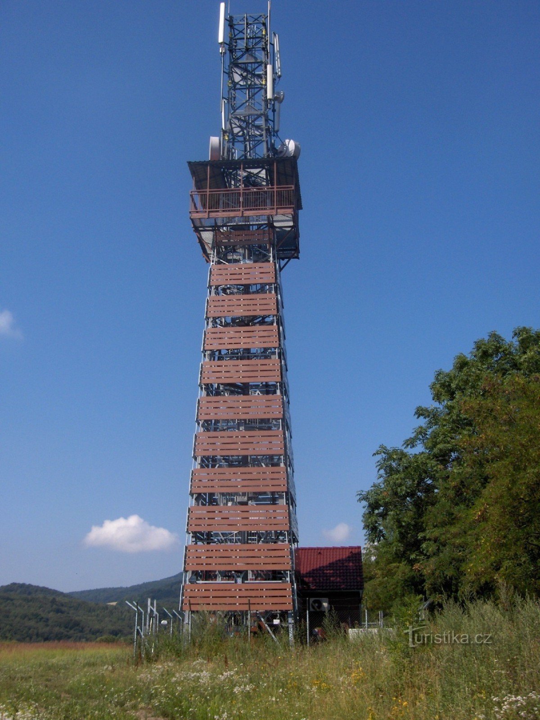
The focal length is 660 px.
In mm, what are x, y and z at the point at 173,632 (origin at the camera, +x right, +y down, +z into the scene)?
(-2762, 7747, 18797)

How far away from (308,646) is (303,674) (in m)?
4.07

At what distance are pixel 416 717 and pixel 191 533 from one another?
67.5 ft

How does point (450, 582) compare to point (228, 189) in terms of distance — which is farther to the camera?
point (228, 189)

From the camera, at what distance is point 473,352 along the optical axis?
28.4m

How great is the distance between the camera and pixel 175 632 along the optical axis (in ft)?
60.8

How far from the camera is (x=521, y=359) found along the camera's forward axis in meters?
26.2

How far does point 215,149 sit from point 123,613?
5817cm

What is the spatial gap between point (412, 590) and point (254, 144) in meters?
24.9

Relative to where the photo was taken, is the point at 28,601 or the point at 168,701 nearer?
the point at 168,701

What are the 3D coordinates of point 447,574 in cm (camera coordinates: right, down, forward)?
(628, 758, 2328)

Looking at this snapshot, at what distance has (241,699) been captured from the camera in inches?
459

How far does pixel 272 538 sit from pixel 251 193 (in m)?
18.0

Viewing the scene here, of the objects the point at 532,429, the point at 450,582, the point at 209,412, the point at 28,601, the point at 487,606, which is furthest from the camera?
the point at 28,601

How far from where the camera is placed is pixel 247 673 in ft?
45.1

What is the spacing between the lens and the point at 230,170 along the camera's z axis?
36188mm

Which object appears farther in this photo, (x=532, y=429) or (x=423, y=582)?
(x=423, y=582)

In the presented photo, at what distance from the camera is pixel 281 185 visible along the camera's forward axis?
35406 millimetres

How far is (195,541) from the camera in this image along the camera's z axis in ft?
94.9

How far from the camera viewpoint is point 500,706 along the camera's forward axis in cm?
872

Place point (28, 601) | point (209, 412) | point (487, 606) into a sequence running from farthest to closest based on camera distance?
point (28, 601) > point (209, 412) > point (487, 606)

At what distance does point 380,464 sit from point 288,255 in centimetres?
1431

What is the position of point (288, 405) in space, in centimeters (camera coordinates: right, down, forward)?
(91, 229, 3309)
